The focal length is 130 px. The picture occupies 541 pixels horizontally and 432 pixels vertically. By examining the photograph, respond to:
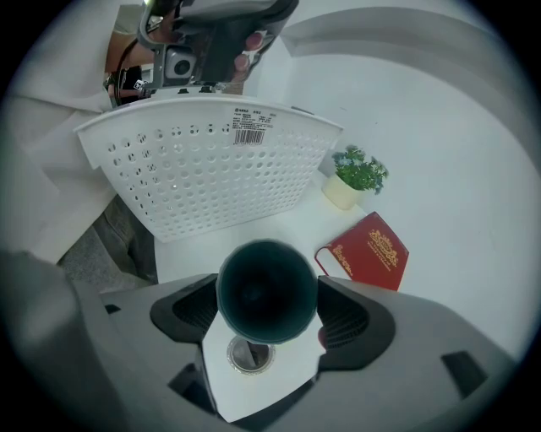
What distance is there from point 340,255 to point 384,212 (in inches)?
15.25

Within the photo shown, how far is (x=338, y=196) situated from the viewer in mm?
387

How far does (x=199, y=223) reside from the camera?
7.74 inches

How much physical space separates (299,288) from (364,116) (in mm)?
689

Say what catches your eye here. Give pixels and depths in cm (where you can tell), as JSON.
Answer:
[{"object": "basket wall", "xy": [212, 173], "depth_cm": 13.8}, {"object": "cup", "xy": [267, 290]}]

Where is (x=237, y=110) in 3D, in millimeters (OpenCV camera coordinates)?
(-27, -92, 94)

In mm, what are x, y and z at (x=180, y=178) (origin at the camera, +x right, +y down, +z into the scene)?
(-97, -37, 121)

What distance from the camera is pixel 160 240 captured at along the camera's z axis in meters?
0.178

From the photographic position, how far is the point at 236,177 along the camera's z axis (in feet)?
0.528

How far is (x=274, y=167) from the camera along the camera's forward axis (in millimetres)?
177

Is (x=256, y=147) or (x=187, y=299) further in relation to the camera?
(x=256, y=147)

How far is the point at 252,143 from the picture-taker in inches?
5.14

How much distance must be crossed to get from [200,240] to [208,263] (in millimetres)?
49

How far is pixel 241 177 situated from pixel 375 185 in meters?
0.423

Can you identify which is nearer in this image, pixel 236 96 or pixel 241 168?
pixel 241 168

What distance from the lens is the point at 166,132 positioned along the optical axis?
3.11 inches

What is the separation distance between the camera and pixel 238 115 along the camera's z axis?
0.324ft

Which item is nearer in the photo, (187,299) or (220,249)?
(187,299)
